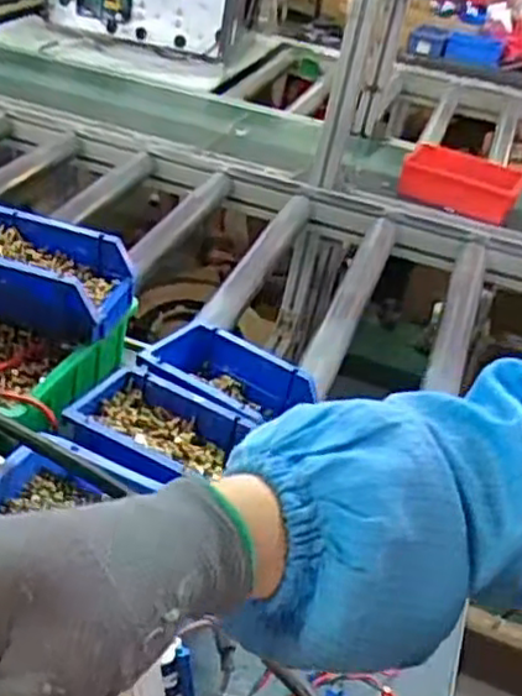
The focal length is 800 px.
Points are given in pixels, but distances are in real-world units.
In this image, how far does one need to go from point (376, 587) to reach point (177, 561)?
3.21 inches

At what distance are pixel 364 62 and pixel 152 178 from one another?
0.550 meters

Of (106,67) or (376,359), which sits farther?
(376,359)

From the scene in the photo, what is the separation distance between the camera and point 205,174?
1.442 metres

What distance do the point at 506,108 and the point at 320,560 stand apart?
82.34 inches

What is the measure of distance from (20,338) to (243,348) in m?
0.220

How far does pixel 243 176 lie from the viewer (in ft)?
4.642

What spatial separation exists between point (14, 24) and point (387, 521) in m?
1.734

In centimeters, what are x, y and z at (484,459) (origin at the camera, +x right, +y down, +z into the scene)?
(9.0, 4.6, 33.2)

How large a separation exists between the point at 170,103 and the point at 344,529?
1.438 meters

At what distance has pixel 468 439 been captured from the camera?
0.343 m

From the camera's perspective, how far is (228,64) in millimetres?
1817

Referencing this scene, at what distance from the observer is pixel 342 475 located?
29.4cm

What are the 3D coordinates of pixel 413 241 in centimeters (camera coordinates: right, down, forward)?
(25.2, -17.3, 139.8)

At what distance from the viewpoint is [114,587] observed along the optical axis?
0.769ft

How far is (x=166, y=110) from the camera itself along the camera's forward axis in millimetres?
1559

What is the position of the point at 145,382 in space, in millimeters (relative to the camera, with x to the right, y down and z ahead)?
(-106, 32, 723)

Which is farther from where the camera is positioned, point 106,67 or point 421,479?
point 106,67

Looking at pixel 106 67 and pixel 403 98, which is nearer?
pixel 106 67

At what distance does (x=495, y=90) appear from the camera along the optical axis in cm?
213.4

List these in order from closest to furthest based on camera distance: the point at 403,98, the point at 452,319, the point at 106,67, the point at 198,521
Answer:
the point at 198,521 < the point at 452,319 < the point at 106,67 < the point at 403,98

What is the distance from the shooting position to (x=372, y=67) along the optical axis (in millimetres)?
1747

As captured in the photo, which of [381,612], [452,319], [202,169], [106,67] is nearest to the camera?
[381,612]
